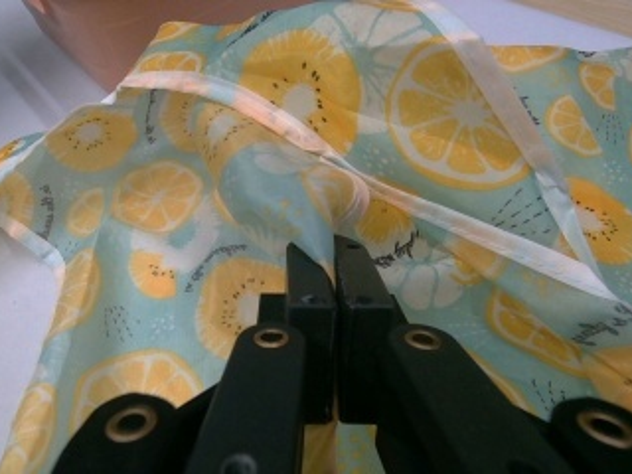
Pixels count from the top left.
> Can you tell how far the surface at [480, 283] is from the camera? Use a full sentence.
The surface at [480, 283] lies at roughly 6.7 inches from the camera.
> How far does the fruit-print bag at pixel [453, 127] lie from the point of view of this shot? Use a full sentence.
Measured from the camera, the fruit-print bag at pixel [453, 127] is 6.6 inches away.
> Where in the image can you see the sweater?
I can't find the sweater in this picture.
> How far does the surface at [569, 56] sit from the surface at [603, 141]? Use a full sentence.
The Euclidean distance from the surface at [603, 141] to the surface at [569, 56] measures 1.9 inches.
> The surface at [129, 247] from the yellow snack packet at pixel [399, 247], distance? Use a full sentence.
I don't see the yellow snack packet anywhere in the frame.
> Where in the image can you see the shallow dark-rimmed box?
I can't spot any shallow dark-rimmed box.
